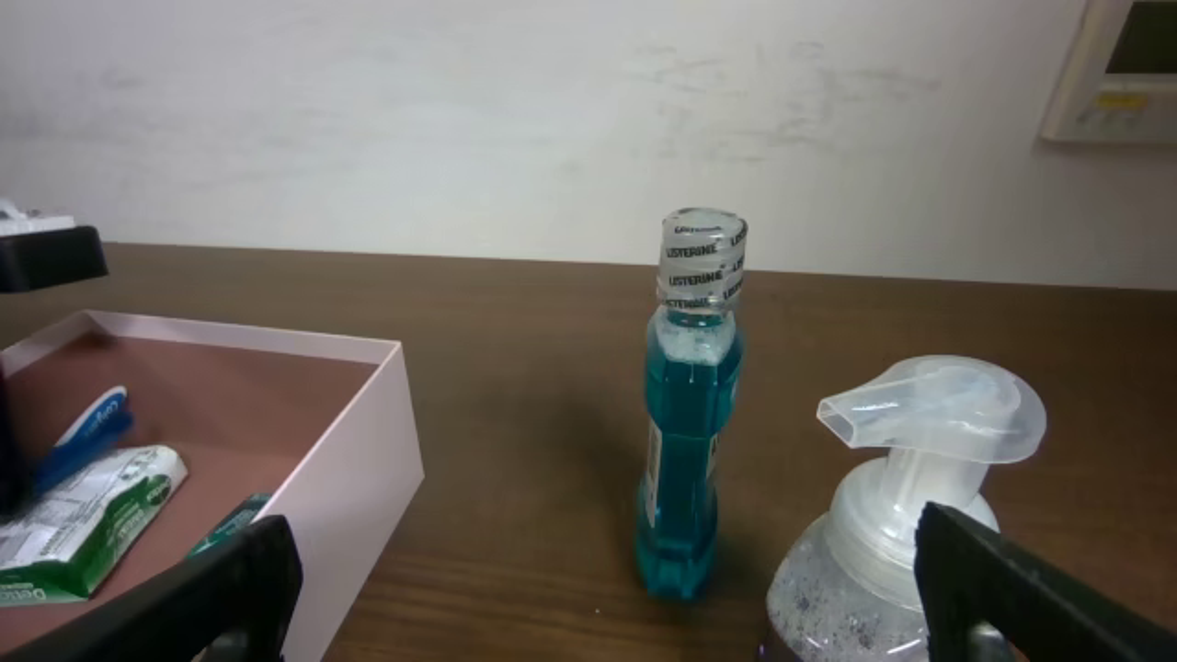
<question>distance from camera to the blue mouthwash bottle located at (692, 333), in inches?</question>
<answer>8.5 inches</answer>
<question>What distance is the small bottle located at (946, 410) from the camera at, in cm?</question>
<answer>13.9 centimetres</answer>
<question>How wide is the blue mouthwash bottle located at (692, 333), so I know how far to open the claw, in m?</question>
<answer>0.032 metres</answer>
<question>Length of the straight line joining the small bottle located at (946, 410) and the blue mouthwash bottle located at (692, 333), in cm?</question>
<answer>9.2 centimetres</answer>
